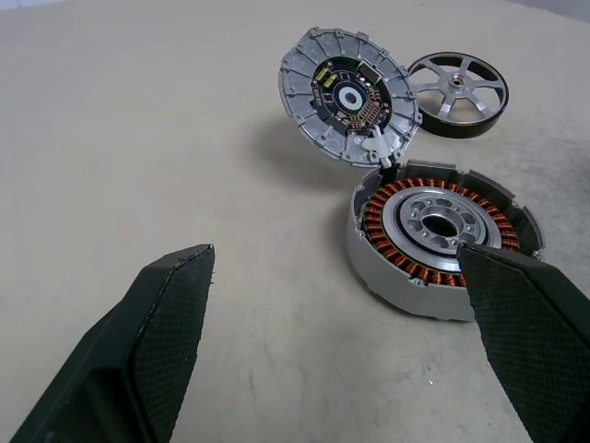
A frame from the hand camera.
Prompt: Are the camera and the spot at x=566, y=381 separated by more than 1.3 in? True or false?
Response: True.

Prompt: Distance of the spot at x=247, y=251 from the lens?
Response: Around 6.6 in.

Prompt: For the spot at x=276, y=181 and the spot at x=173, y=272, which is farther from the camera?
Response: The spot at x=276, y=181.

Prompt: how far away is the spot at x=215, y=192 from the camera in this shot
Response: Around 7.5 in.

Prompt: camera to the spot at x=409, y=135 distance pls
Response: Around 7.4 in.

